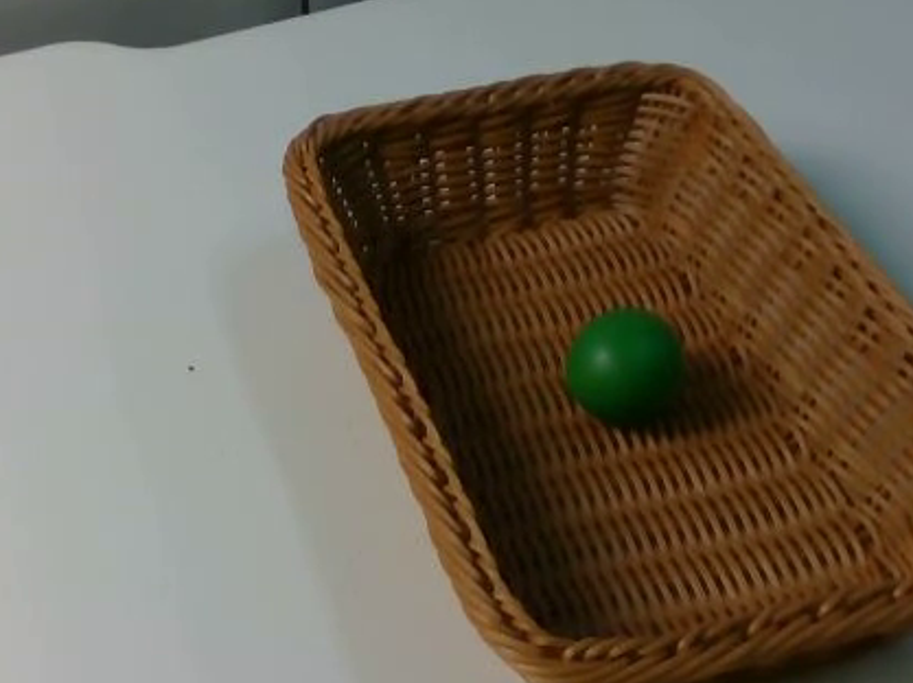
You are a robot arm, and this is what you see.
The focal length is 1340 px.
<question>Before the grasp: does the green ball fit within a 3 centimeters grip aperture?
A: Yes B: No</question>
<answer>B</answer>
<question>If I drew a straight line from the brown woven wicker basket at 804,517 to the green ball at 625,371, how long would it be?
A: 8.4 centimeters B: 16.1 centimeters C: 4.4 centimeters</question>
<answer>A</answer>
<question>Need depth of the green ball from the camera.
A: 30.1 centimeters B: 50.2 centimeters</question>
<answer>B</answer>
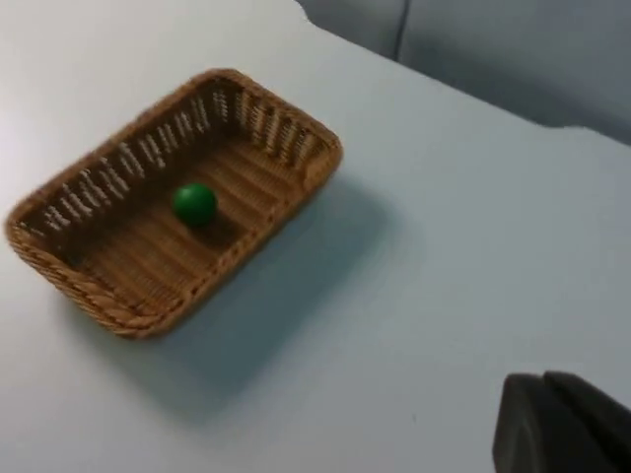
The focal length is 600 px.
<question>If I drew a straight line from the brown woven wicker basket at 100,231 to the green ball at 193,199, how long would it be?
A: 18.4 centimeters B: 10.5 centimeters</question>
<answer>B</answer>
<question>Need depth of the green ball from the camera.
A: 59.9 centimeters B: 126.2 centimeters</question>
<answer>A</answer>
